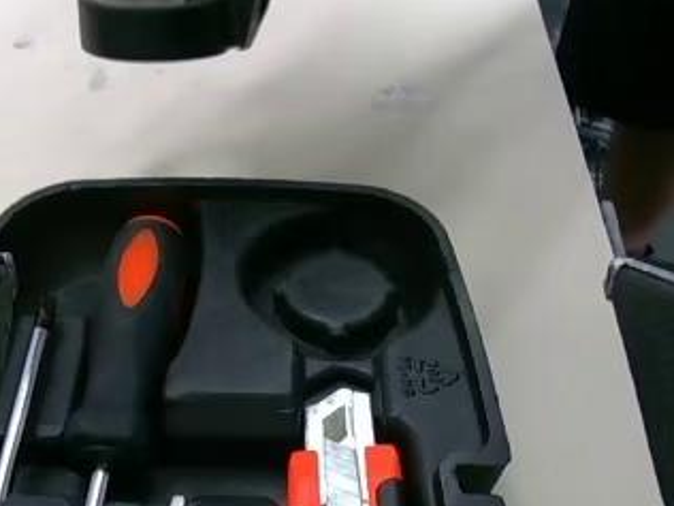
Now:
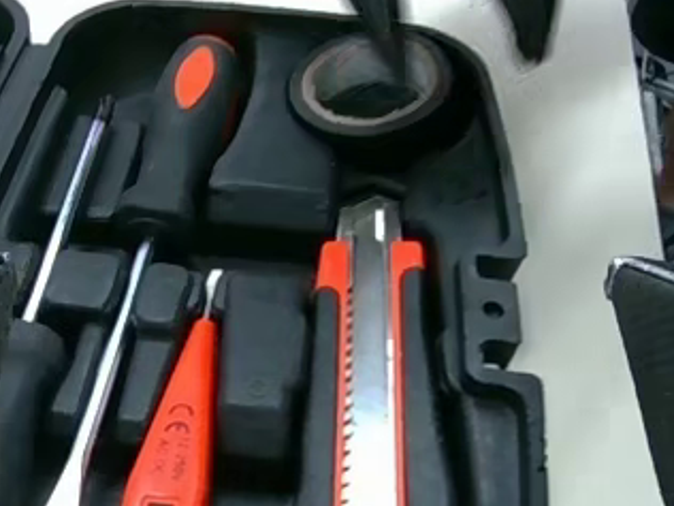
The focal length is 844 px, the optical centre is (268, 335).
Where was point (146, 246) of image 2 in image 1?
[99, 478]
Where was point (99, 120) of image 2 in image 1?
[40, 327]
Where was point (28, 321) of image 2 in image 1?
out of view
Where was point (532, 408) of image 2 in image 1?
out of view
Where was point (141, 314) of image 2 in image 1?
out of view
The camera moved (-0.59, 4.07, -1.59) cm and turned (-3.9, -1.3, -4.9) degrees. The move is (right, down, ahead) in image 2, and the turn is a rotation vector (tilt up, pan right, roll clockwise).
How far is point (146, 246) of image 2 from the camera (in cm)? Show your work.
In image 1: (99, 478)
Lens distortion: small
Corrected for the turn = (99, 478) rotated by (3.9, 1.3, 4.9) degrees = (111, 405)
Disparity in y = 405 - 246 = 159 px
Pixels from centre = 405 - 335 = 70 px
Depth = (focal length × move down - pixels from centre × move ahead) / disparity = (844 × 4.07 - 70 × (-1.59)) / 159 = (3435.08 - (-111.3)) / 159 = 3546.38 / 159 = 22.3 cm
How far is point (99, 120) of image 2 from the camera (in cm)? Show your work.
In image 1: (40, 327)
Lens distortion: small
Corrected for the turn = (40, 327) rotated by (3.9, 1.3, 4.9) degrees = (64, 251)
Disparity in y = 251 - 120 = 131 px
Pixels from centre = 251 - 335 = -84 px
Depth = (focal length × move down - pixels from centre × move ahead) / disparity = (844 × 4.07 - (-84) × (-1.59)) / 131 = (3435.08 - 133.56) / 131 = 3301.52 / 131 = 25.2 cm
